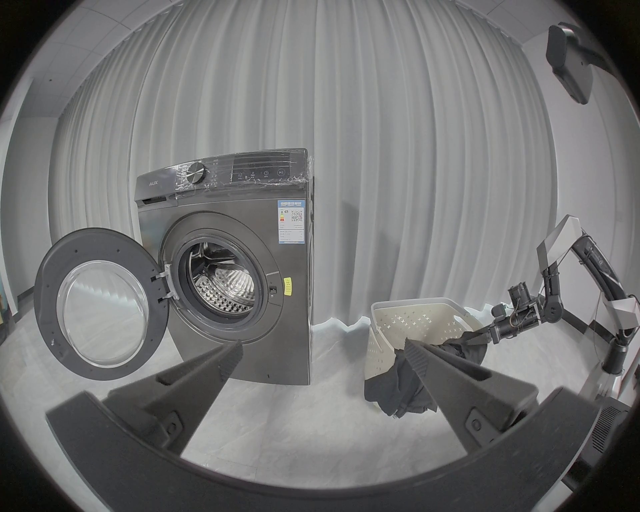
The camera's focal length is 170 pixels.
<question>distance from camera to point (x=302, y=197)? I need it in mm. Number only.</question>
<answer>418</answer>
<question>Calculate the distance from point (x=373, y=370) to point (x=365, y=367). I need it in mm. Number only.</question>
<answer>122</answer>
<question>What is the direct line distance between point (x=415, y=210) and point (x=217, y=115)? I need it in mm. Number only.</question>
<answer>1229</answer>
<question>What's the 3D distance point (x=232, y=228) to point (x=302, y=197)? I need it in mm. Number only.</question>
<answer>213</answer>
